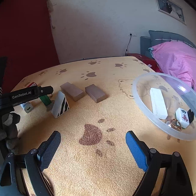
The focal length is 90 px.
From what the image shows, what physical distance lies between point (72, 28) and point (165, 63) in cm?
154.0

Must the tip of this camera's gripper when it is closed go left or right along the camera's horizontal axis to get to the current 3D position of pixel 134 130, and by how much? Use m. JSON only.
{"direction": "right", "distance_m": 0.072}

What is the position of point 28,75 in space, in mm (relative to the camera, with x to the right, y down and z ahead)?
(-600, -219, 633)

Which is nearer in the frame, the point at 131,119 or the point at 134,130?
the point at 134,130

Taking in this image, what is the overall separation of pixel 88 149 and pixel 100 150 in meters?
0.02

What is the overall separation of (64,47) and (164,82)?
1.66m

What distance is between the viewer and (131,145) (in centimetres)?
8.8

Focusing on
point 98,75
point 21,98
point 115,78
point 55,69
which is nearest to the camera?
point 21,98

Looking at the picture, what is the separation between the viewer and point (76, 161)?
11.7 centimetres

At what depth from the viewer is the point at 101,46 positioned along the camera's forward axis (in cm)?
148.6

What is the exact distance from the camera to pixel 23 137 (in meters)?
0.15

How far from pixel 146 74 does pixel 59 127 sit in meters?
0.27

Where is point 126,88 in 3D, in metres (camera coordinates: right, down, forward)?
(0.080, -0.028, 0.254)

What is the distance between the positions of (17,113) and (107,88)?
302mm

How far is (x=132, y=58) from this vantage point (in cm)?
48.1

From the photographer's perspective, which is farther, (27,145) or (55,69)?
(55,69)

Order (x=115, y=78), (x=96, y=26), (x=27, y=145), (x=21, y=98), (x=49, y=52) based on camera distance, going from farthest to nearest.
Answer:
(x=96, y=26), (x=49, y=52), (x=115, y=78), (x=27, y=145), (x=21, y=98)

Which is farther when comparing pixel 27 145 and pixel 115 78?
pixel 115 78

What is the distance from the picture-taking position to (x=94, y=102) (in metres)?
0.22

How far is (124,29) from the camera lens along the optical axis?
128.4cm

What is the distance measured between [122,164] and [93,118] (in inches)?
4.11

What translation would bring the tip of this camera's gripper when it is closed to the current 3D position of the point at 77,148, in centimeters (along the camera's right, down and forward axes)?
(-2.9, 3.5, 1.0)

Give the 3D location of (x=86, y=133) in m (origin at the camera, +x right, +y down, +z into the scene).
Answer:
(-0.020, 0.064, 0.156)

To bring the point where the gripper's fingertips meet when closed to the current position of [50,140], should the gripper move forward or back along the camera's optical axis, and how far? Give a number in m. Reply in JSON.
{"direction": "back", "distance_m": 0.044}

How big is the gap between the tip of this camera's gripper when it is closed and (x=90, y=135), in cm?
3.4

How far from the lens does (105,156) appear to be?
12.2 centimetres

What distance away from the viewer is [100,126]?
0.17m
